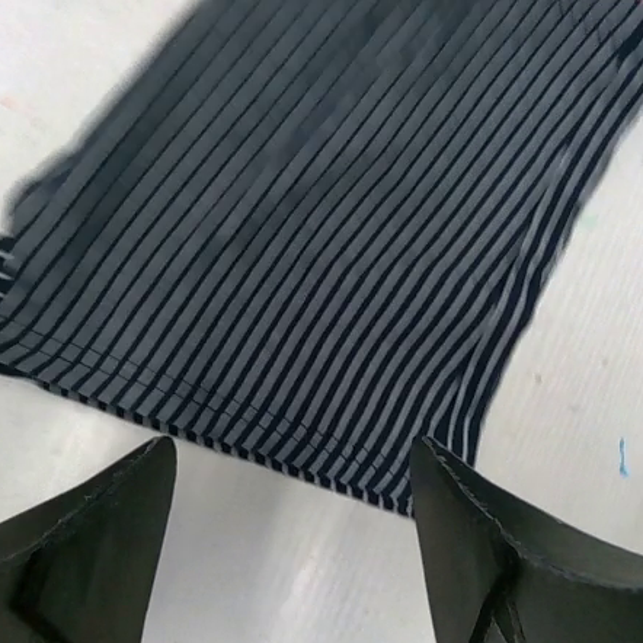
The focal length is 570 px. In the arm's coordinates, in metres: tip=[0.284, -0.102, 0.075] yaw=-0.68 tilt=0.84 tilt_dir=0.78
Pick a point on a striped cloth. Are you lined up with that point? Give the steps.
Striped cloth: pixel (282, 265)
Spot straight below the gripper: (280, 416)
Gap right in the image ≈ 0.000 m
Gap up in the image ≈ 0.057 m
Image right, in the arm's axes = (cos(yaw), sin(yaw)) = (cos(-0.68), sin(-0.68)) = (0.778, -0.629)
Image up, in the arm's axes = (-sin(yaw), cos(yaw)) = (0.629, 0.778)
Move = gap right × image right + gap up × image up = 0.000 × (0.778, -0.629) + 0.057 × (0.629, 0.778) = (0.036, 0.044) m
Goal = tip + move = (0.284, -0.102) + (0.036, 0.044) = (0.320, -0.058) m
Length of the move = √(0.036² + 0.044²) = 0.057 m
Lined up (within 0.02 m)? 0.057 ≥ 0.02, so no
